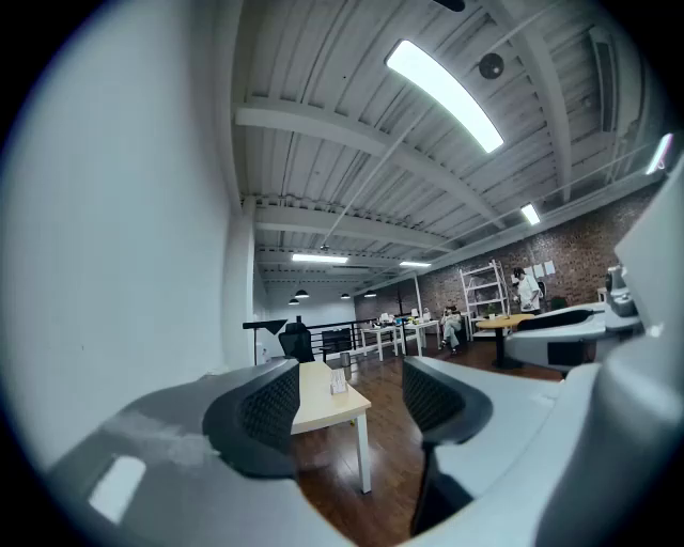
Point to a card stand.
(337,381)
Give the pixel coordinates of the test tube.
I can't spot any test tube.
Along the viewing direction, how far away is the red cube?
I don't see any red cube in this image.
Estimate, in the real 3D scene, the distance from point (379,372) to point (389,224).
Around 2.95m.
